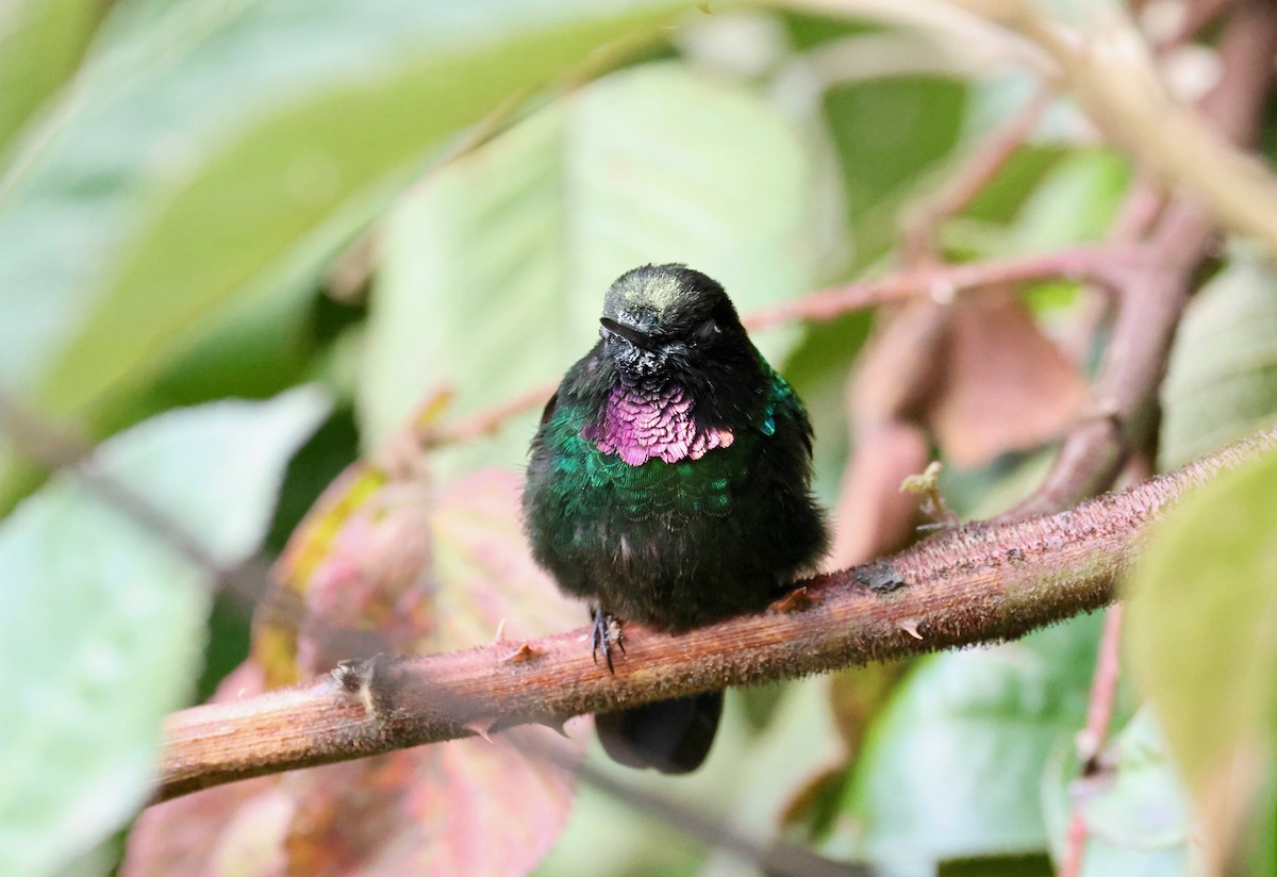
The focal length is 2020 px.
<question>Would the hummingbird make it through a 0.08 m-wide passage?
a) Yes
b) No</question>
<answer>a) Yes</answer>
<question>teleop here, will the blurred leaf at 579,232 fit between the pads at 0.095 m open?
a) Yes
b) No</question>
<answer>a) Yes</answer>
<question>Which is further into the scene, the hummingbird or the blurred leaf at 579,232?
a) the hummingbird
b) the blurred leaf</question>
<answer>b) the blurred leaf</answer>
